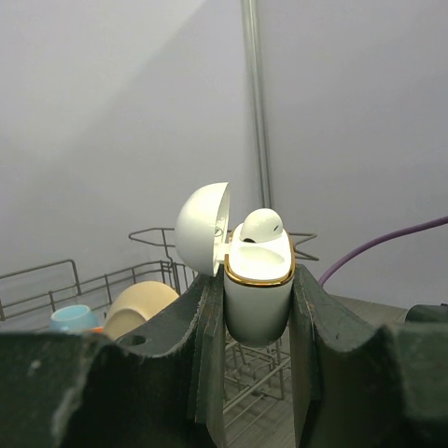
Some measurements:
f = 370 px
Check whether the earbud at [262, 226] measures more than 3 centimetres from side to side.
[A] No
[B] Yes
[A] No
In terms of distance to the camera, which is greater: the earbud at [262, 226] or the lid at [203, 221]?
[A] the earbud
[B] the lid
[A] the earbud
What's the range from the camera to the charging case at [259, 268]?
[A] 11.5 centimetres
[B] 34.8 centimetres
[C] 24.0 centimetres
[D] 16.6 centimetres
[A] 11.5 centimetres
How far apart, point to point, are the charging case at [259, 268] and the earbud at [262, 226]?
2.0 centimetres
